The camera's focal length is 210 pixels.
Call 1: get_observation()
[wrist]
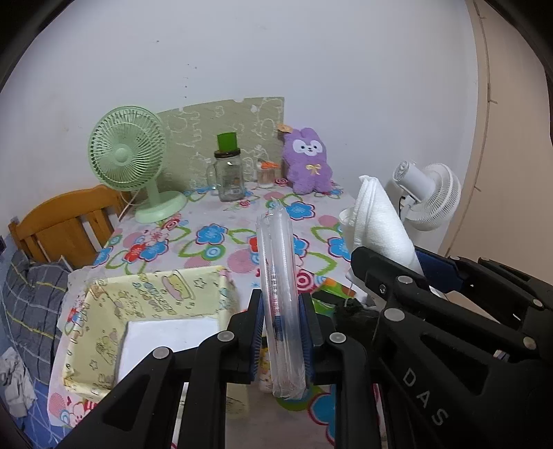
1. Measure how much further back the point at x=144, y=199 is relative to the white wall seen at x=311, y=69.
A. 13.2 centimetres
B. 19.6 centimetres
A.
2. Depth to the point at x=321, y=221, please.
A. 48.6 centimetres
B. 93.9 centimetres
A.
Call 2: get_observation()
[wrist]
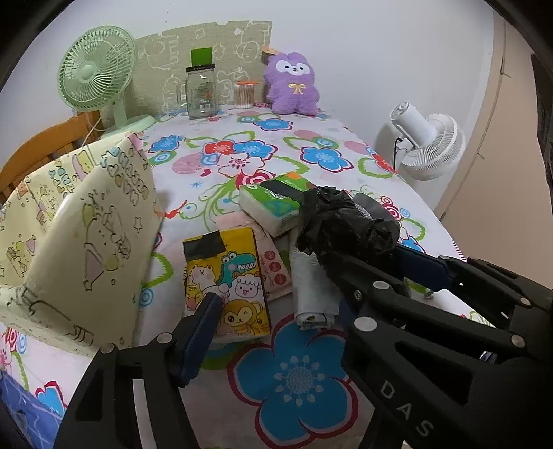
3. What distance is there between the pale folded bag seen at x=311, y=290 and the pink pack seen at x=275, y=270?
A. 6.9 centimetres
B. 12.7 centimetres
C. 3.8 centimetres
C.
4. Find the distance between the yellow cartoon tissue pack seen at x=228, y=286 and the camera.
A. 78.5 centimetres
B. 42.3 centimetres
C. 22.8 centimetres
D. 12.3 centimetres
D.
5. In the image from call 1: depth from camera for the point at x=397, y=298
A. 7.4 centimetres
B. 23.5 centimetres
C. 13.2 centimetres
A.
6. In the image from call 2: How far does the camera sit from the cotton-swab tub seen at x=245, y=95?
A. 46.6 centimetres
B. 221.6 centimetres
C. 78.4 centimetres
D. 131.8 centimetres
A.
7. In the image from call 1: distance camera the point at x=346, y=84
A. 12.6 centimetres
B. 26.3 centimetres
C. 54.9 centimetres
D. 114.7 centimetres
C.
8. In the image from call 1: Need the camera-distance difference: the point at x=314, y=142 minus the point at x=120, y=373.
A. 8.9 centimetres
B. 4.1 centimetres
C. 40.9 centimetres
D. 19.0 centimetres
C.
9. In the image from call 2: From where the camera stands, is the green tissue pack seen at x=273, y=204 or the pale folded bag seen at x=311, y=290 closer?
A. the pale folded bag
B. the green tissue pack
A.
